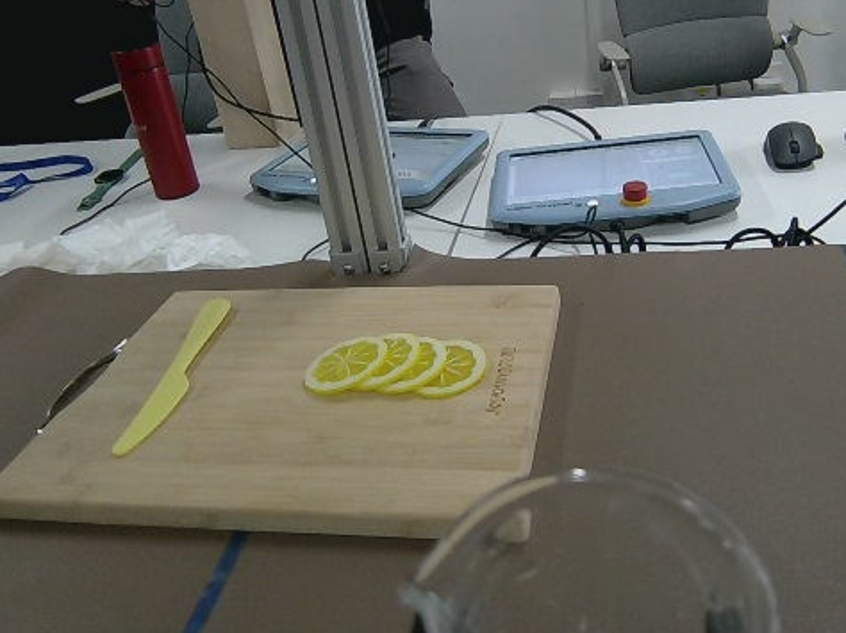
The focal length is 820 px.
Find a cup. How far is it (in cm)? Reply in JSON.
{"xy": [602, 551], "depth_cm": 42.6}
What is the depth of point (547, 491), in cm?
46.2
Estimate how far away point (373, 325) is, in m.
0.617
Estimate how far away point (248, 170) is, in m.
1.290
